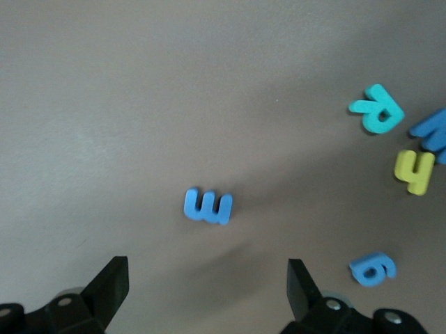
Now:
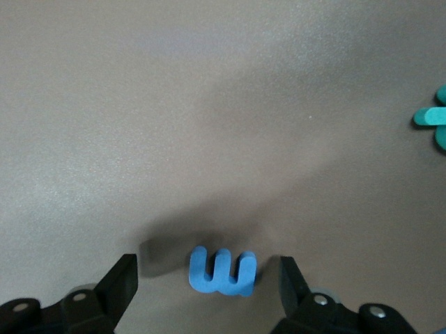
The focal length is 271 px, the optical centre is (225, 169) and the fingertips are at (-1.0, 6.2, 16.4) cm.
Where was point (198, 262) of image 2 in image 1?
[191, 197]
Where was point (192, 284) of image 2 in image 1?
[186, 212]
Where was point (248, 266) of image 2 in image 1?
[226, 203]
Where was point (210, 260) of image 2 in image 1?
[200, 197]
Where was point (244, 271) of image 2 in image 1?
[223, 206]
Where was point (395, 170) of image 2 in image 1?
[333, 142]
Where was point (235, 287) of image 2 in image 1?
[216, 217]
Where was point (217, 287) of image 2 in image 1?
[203, 216]
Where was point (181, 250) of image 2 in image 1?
[179, 190]
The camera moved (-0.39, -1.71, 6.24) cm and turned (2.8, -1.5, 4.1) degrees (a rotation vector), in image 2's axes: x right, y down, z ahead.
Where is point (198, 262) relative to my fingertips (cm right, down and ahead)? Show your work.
Same point in image 1: (191, 197)
Lens distortion: small
Without the rotation = (191, 197) rotated by (-2.8, 1.5, -4.1) degrees = (201, 212)
Parallax in y = 212 − 262 = -50 px
Pixels from centre = 212 − 169 = 43 px
Depth = (focal length × move down − pixels from centre × move ahead) ÷ parallax = (271 × (-1.71) − 43 × 6.24) ÷ (-50) = (-463.41 − 268.32) ÷ (-50) = -731.73 ÷ (-50) = 14.6 cm
Right of the camera = (x − centre x) × depth ÷ focal length = (198 − 225) × 14.6 ÷ 271 = -1.5 cm
Down from the camera = (y − centre y) × depth ÷ focal length = (262 − 169) × 14.6 ÷ 271 = 5.0 cm
From the fingertips = (right, down, depth) − fingertips = (-1.5, 5.0, 14.6) − (-1.0, 6.2, 16.4) = (-0.5, -1.2, -1.8) cm
Between the fingers? maybe
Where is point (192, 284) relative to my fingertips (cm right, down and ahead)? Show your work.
Same point in image 1: (186, 212)
Lens distortion: small
Without the rotation = (186, 212) rotated by (-2.8, 1.5, -4.1) degrees = (197, 228)
Parallax in y = 228 − 284 = -56 px
Pixels from centre = 228 − 169 = 59 px
Depth = (focal length × move down − pixels from centre × move ahead) ÷ parallax = (271 × (-1.71) − 59 × 6.24) ÷ (-56) = (-463.41 − 368.16) ÷ (-56) = -831.57 ÷ (-56) = 14.8 cm
Right of the camera = (x − centre x) × depth ÷ focal length = (192 − 225) × 14.8 ÷ 271 = -1.8 cm
Down from the camera = (y − centre y) × depth ÷ focal length = (284 − 169) × 14.8 ÷ 271 = 6.3 cm
From the fingertips = (right, down, depth) − fingertips = (-1.8, 6.3, 14.8) − (-1.0, 6.2, 16.4) = (-0.8, 0.1, -1.6) cm
Between the fingers? yes
